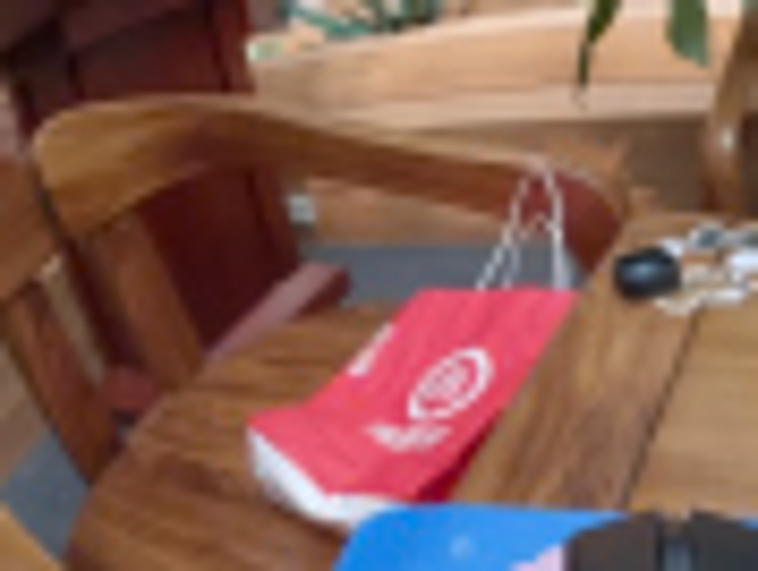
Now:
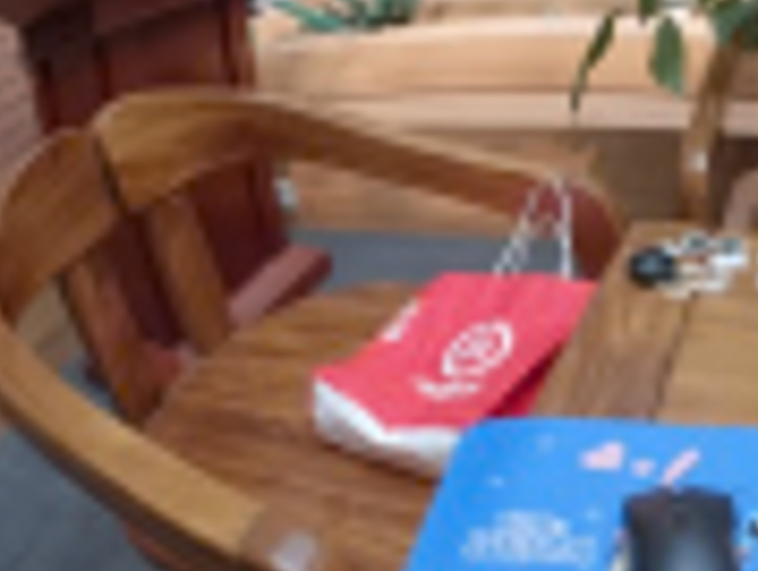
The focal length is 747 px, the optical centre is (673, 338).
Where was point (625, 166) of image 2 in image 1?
[658, 156]
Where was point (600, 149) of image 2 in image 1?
[632, 141]
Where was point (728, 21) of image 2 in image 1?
out of view
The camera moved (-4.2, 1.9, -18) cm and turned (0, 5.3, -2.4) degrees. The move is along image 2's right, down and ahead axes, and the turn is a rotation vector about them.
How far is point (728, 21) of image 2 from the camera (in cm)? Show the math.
Match in image 1: out of view, so can't triangulate
Depth by eye ≈ 109.5 cm
